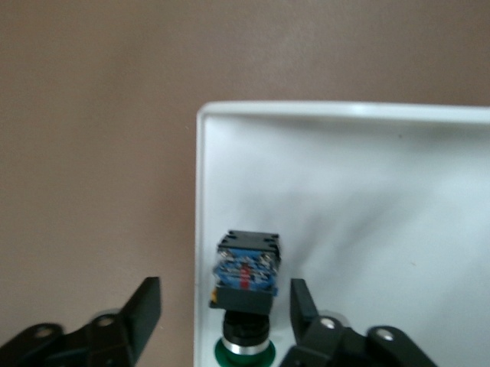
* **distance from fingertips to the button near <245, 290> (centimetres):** 1.2
